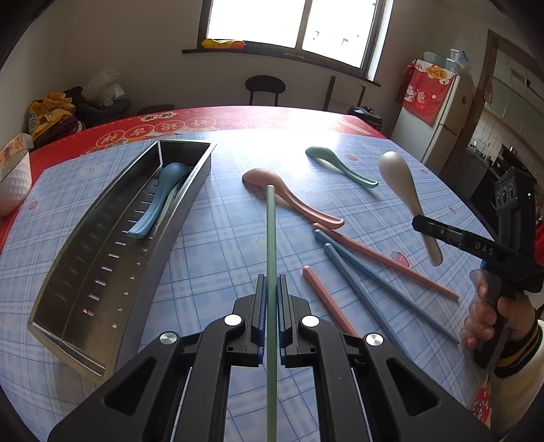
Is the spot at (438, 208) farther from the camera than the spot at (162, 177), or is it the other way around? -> the spot at (438, 208)
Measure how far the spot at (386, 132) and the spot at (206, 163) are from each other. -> 2.162 m
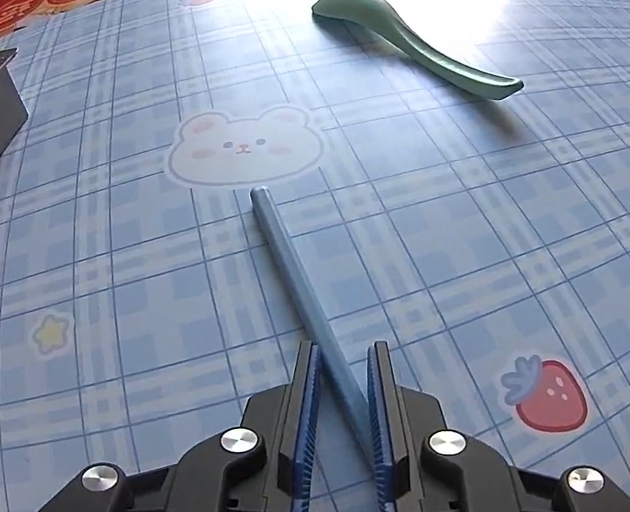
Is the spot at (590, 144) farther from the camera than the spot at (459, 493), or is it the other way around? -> the spot at (590, 144)
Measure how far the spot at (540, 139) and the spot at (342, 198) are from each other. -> 0.100 m
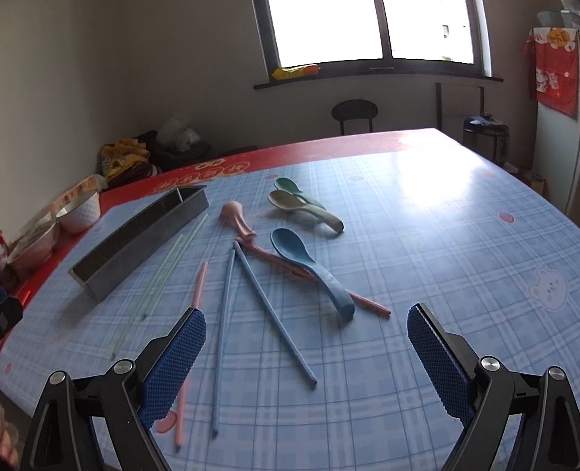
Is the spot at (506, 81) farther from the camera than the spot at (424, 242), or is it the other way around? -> the spot at (506, 81)
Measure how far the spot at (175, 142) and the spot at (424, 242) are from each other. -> 1.305 m
